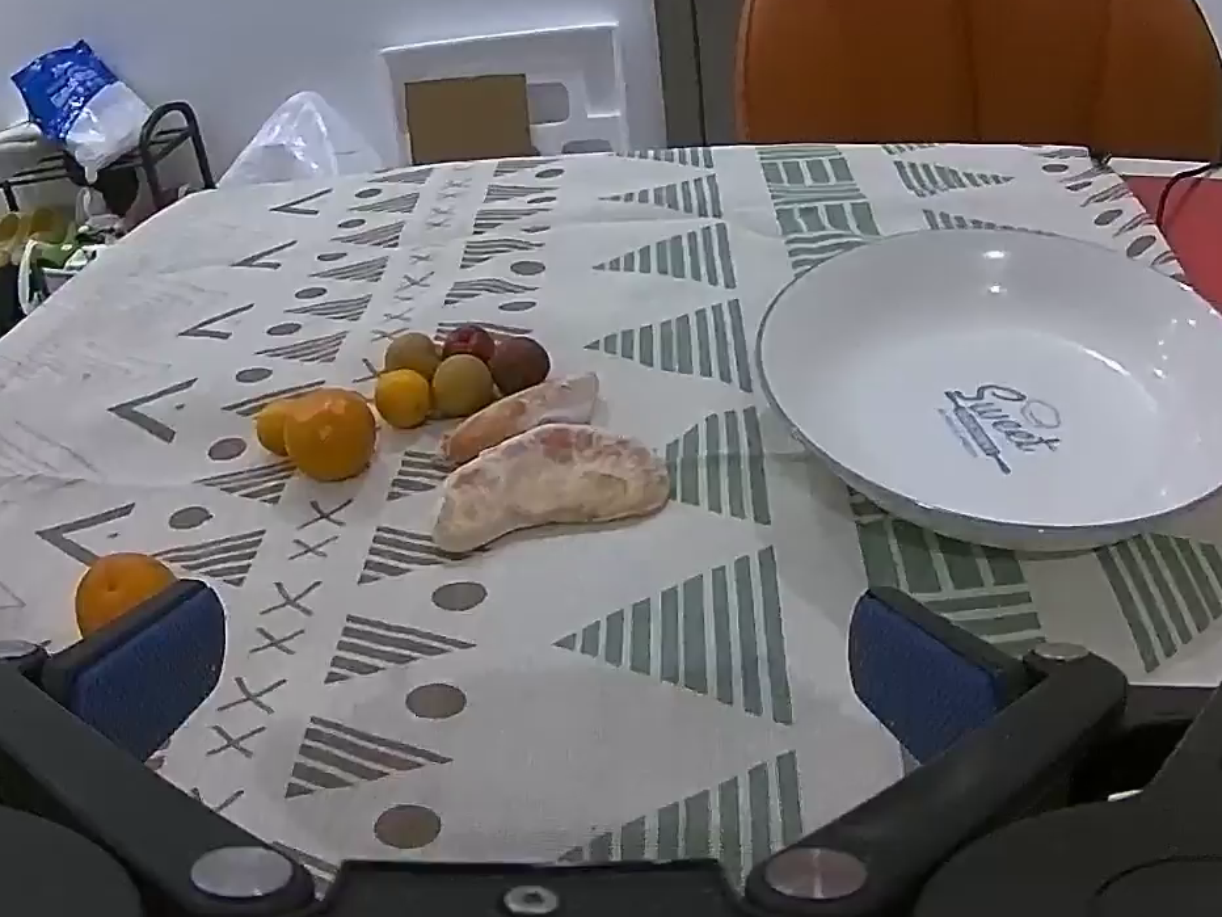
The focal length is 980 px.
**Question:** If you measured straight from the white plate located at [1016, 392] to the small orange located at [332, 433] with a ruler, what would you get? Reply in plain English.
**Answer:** It's about 28.4 cm.

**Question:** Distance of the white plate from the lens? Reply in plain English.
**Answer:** Maybe 37.4 cm.

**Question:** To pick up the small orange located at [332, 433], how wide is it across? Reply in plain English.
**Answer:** The small orange located at [332, 433]: about 3.8 cm.

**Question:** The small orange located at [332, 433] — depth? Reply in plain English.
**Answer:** Its depth is about 38.9 cm.

